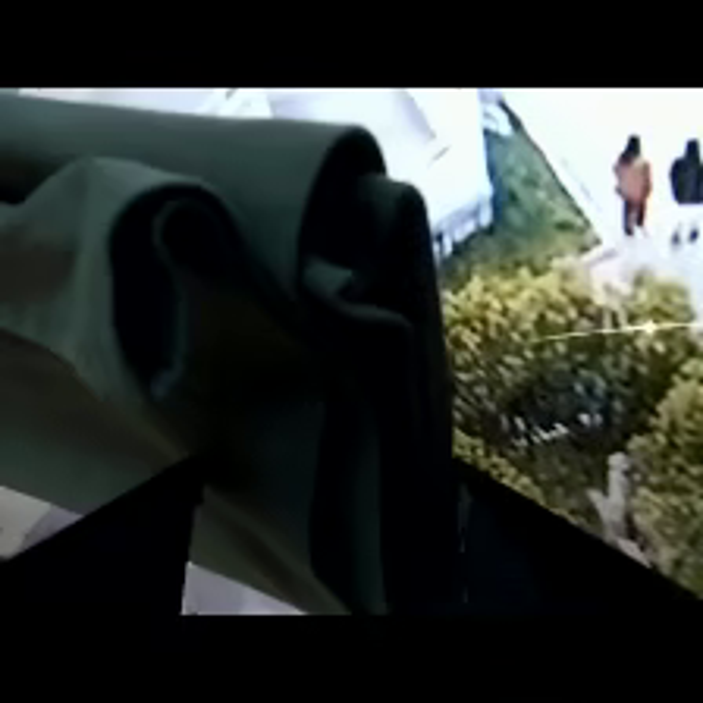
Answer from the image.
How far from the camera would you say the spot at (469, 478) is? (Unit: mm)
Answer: 151mm
